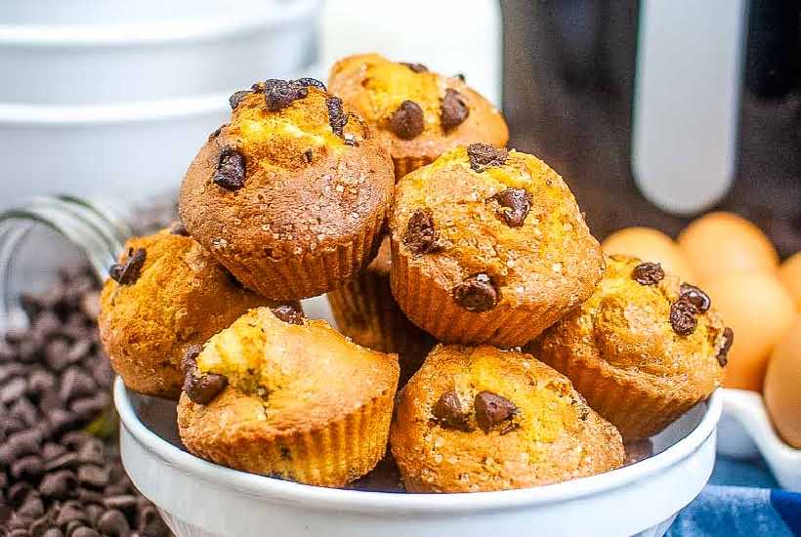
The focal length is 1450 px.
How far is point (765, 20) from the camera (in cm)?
72.4
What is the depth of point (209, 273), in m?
0.448
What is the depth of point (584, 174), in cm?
78.4
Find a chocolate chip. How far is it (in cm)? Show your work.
Location: (200, 380)
Edges: (186, 352), (212, 399)
Size in the image = √((212 − 186)² + (399 − 352)²) = 54 px
Actual size ≈ 1.5 cm
Distance from the camera = focal length × actual size ÷ size in the image = 1450 × 1.5 ÷ 54 = 40.3 cm
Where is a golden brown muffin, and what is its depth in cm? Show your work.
Location: (495, 425)
Edges: (396, 415), (618, 436)
Size in the image = √((618 − 396)² + (436 − 415)²) = 223 px
Actual size ≈ 6.3 cm
Distance from the camera = focal length × actual size ÷ size in the image = 1450 × 6.3 ÷ 223 = 41.0 cm
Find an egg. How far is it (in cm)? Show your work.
Location: (751, 322)
Edges: (750, 389), (752, 272)
Size in the image = √((752 − 750)² + (389 − 272)²) = 117 px
Actual size ≈ 4.8 cm
Distance from the camera = focal length × actual size ÷ size in the image = 1450 × 4.8 ÷ 117 = 59.5 cm
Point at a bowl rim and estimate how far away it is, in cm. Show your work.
Location: (417, 499)
Edges: (124, 426), (691, 455)
Size in the image = √((691 − 124)² + (455 − 426)²) = 568 px
Actual size ≈ 15.1 cm
Distance from the camera = focal length × actual size ÷ size in the image = 1450 × 15.1 ÷ 568 = 38.5 cm
